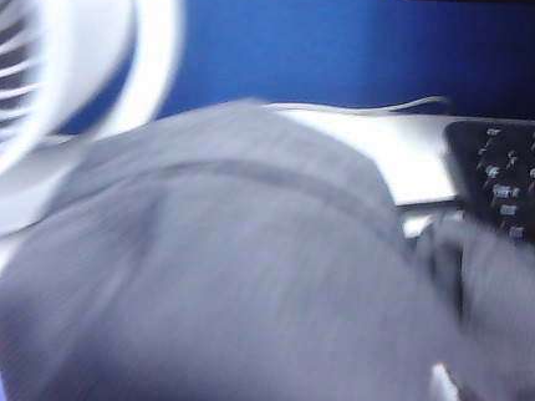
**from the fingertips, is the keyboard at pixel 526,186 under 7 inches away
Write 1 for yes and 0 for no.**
0

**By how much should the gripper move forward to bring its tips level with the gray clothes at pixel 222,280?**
46 millimetres

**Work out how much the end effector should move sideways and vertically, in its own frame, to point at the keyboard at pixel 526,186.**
168 millimetres right, then 116 millimetres down

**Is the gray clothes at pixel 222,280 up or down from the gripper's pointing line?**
down

